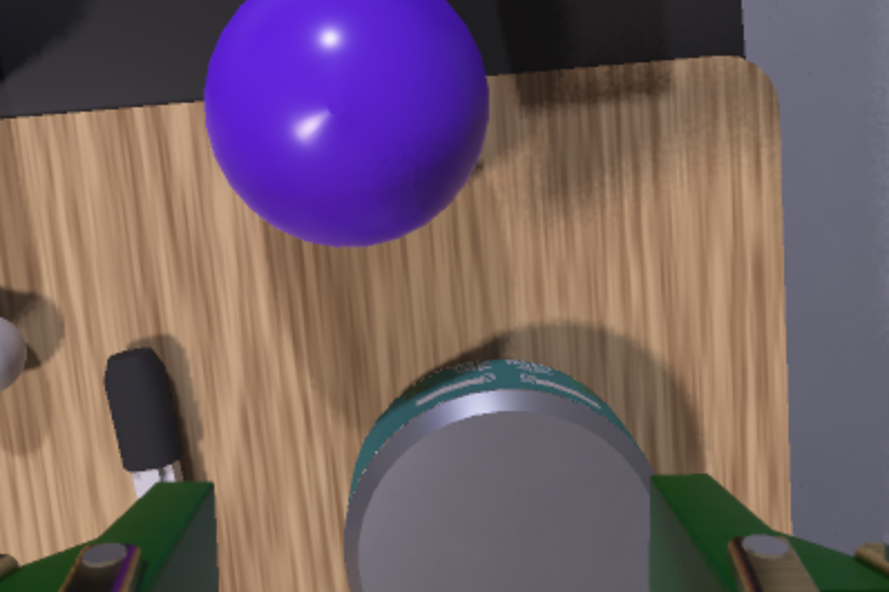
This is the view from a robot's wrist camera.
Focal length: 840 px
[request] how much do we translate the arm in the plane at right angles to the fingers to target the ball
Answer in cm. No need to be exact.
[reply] Approximately 2 cm to the left and 6 cm up.
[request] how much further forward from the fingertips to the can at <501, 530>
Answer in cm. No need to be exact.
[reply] Around 9 cm forward.
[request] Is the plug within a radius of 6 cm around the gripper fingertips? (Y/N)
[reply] N
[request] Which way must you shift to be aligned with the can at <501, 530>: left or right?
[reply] My answer: right.
